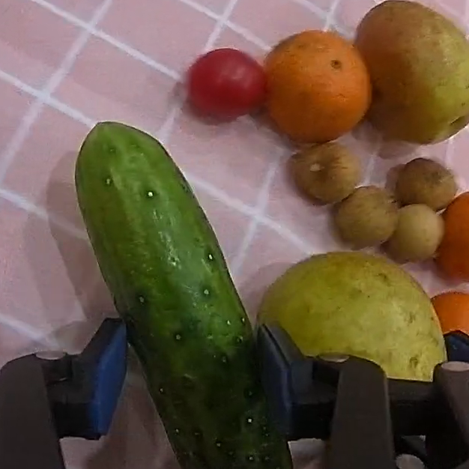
**Question:** Is pulling the pear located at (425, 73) to the left in the photo a way to move it away from the green cucumber?
Options: no | yes
**Answer:** no

**Question:** Would the green cucumber lead if the pear and the green cucumber got reeled in toward the camera together?
Options: no | yes
**Answer:** yes

**Question:** Printed on a clear overhead transparency and flipped over, which side of the pear would the green cucumber show up on, right or left?
Options: left | right
**Answer:** right

**Question:** When a scanner sweeps this picture from top to bottom, does it reach the small red fruit located at (225, 80) earlier than the green cucumber?
Options: no | yes
**Answer:** yes

**Question:** Under the rule 'ignore the small red fruit located at (225, 80) unless it is the nearer of it and the green cucumber to the lens', is the small red fruit located at (225, 80) ignored?
Options: no | yes
**Answer:** yes

**Question:** After rotating the image 180 degrees, would the green cucumber be shown lower than the small red fruit located at (225, 80)?
Options: yes | no
**Answer:** no

